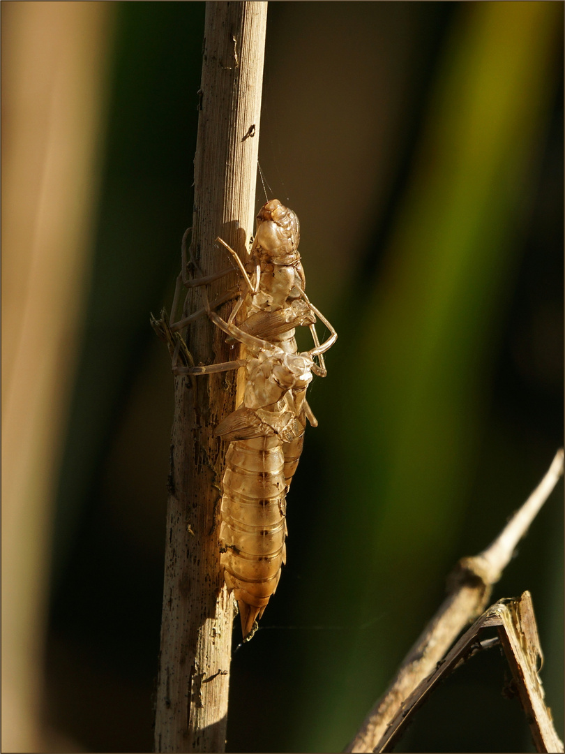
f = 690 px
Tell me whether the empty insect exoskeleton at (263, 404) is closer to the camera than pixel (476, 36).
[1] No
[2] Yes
[2]

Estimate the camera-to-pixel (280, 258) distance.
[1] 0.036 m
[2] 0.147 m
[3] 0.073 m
[3]

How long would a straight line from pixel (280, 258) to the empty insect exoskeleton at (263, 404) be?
0.016 m

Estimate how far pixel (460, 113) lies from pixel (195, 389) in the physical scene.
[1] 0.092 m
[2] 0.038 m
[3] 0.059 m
[3]

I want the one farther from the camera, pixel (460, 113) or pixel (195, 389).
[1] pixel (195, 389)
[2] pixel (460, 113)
[2]

